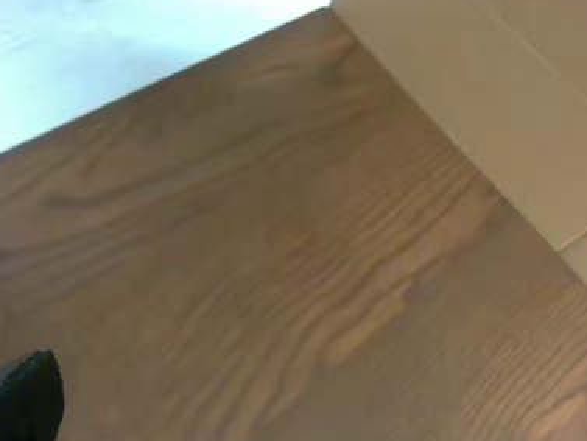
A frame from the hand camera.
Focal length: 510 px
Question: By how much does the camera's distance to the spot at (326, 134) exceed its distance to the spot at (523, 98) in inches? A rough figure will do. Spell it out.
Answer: Five inches.

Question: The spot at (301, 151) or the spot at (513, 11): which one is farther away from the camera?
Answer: The spot at (301, 151).

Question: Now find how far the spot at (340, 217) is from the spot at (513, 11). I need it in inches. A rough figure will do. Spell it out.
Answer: Ten inches.

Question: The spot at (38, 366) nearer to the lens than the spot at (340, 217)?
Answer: Yes.

